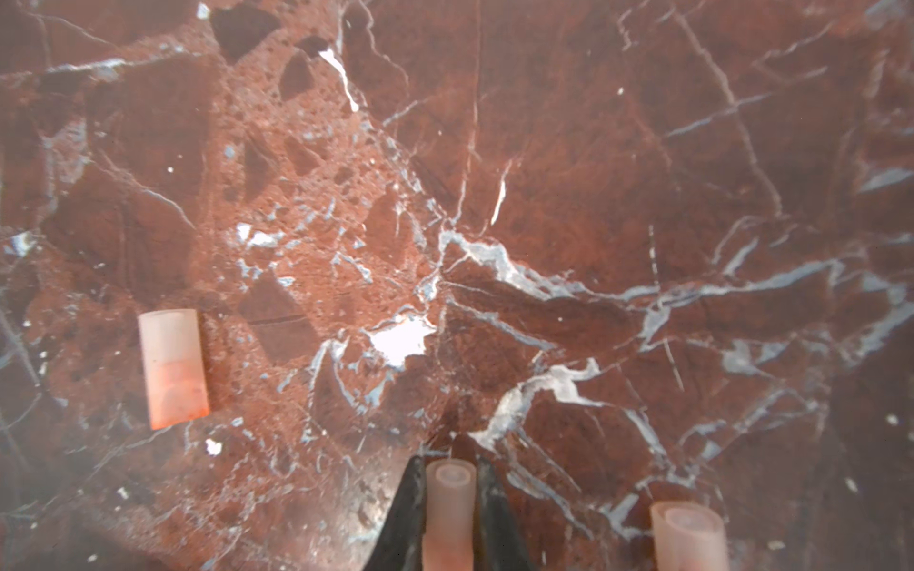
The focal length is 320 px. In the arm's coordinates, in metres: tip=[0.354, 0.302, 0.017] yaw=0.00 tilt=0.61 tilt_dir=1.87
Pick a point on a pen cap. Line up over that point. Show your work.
Pen cap: pixel (449, 514)
Spot straight below the gripper: (443, 468)
Gap right in the picture ≈ 0.002 m
Gap up in the picture ≈ -0.012 m
Picture right, in the arm's axes = (cos(yaw), sin(yaw)) = (cos(0.00), sin(0.00)) = (1.000, 0.000)
Picture up, in the arm's axes = (-sin(yaw), cos(yaw)) = (0.000, 1.000)
Move = gap right * picture right + gap up * picture up = 0.002 * (1.000, 0.000) + (-0.012) * (0.000, 1.000) = (0.002, -0.012) m
Goal = tip + move = (0.354, 0.302) + (0.002, -0.012) = (0.356, 0.290) m
Distance to move = sqrt(0.002^2 + (-0.012)^2) = 0.012 m
Lined up before moving (within 0.02 m)? 0.012 < 0.02, so yes
